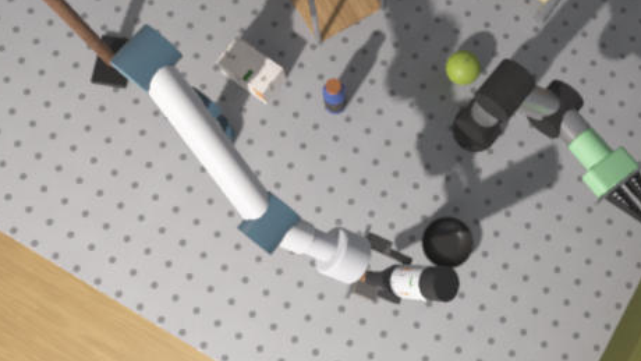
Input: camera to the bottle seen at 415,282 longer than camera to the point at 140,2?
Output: no
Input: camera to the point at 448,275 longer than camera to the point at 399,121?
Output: no
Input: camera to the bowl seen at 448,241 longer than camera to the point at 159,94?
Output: yes
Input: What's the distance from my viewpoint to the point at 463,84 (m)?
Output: approximately 1.61 metres
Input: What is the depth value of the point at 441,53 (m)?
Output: approximately 1.66 metres
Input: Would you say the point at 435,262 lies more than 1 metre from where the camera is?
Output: yes
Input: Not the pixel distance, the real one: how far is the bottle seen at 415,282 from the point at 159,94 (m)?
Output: approximately 0.52 metres
